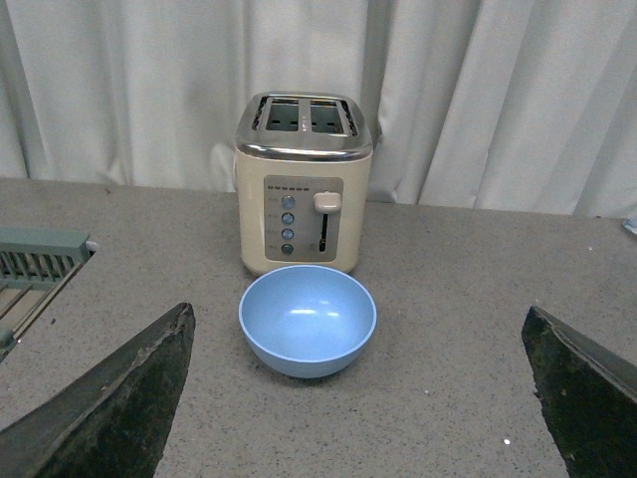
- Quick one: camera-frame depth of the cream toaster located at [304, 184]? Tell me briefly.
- 42cm or so.
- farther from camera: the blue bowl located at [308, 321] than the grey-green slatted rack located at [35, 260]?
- no
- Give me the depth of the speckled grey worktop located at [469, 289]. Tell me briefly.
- Approximately 53cm.
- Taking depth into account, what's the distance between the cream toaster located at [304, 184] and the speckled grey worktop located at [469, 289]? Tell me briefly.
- roughly 27cm
